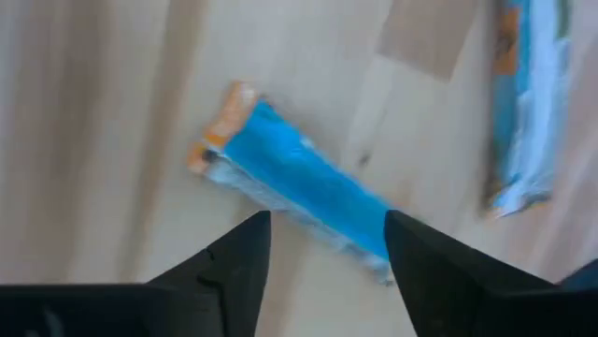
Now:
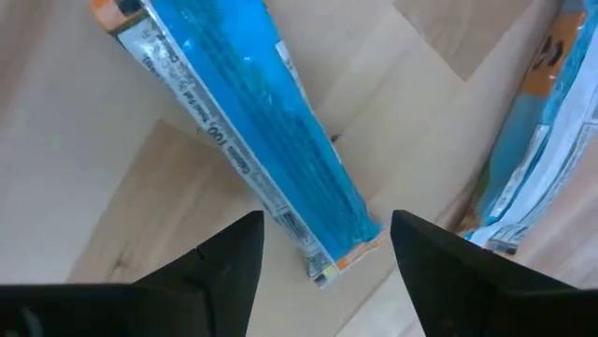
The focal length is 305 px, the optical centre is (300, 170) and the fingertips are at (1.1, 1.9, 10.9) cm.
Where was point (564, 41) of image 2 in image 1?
[511, 31]
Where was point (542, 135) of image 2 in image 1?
[523, 101]
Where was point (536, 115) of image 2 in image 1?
[513, 88]
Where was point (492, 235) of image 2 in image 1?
[521, 189]
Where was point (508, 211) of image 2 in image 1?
[525, 165]
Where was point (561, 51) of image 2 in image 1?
[511, 40]
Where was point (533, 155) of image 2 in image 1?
[524, 118]
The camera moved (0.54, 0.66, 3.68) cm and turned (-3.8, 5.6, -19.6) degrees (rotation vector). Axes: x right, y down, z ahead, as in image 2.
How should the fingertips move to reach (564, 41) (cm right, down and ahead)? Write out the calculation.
In image 1: (511, 31)
Lens distortion: small
With the camera's turn undone = (511, 31) rotated by (3.8, -5.6, 19.6) degrees = (510, 88)
Disparity in x = 510 - 564 = -54 px
Pixels from centre = 510 - 300 = 210 px
Depth = (focal length × move right - pixels from centre × move ahead) / disparity = (305 × 0.54 - 210 × 3.68) / (-54) = (164.7 - 772.8) / (-54) = -608.1 / (-54) = 11.3 cm
Right of the camera = (x - centre x) × depth / focal length = (564 - 300) × 11.3 / 305 = 9.8 cm
Down from the camera = (y - centre y) × depth / focal length = (41 - 170) × 11.3 / 305 = -4.8 cm
Offset = (right, down, depth) - fingertips = (9.8, -4.8, 11.3) - (1.1, 1.9, 10.9) = (8.7, -6.7, 0.4) cm
If I closed now, would that point be between the fingertips? no
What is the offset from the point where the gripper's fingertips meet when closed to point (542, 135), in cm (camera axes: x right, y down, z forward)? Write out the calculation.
In image 1: (523, 101)
Lens distortion: small
With the camera's turn undone = (523, 101) rotated by (3.8, -5.6, 19.6) degrees = (495, 155)
Disparity in x = 495 - 542 = -47 px
Pixels from centre = 495 - 300 = 195 px
Depth = (focal length × move right - pixels from centre × move ahead) / disparity = (305 × 0.54 - 195 × 3.68) / (-47) = (164.7 - 717.6) / (-47) = -552.9 / (-47) = 11.8 cm
Right of the camera = (x - centre x) × depth / focal length = (542 - 300) × 11.8 / 305 = 9.4 cm
Down from the camera = (y - centre y) × depth / focal length = (135 - 170) × 11.8 / 305 = -1.4 cm
Offset = (right, down, depth) - fingertips = (9.4, -1.4, 11.8) - (1.1, 1.9, 10.9) = (8.3, -3.3, 0.9) cm
If I closed now, would that point be between the fingertips? no
